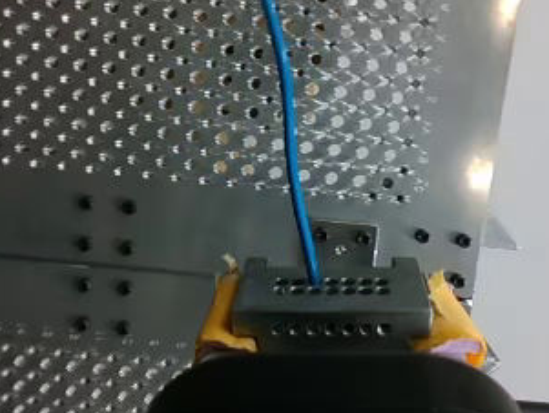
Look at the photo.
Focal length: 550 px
Q: How far back from the lens is pixel (464, 243), in centimetres?
A: Approximately 38.5 centimetres.
Q: Say how far pixel (515, 116) is from pixel (183, 30). (Unit: centimetres)
A: Approximately 24.0 centimetres.
Q: How far does the camera sit from pixel (498, 64), in centimetres?
A: Approximately 36.5 centimetres.
Q: how far away is pixel (84, 148) from the camera in this shot
(Unit: centimetres)
A: Approximately 40.3 centimetres.
Q: How far from the camera would you say pixel (183, 30) is, in centimetres?
A: Approximately 38.5 centimetres.
Q: Give me the depth of pixel (48, 220). (Unit: centimetres)
A: Approximately 41.3 centimetres.
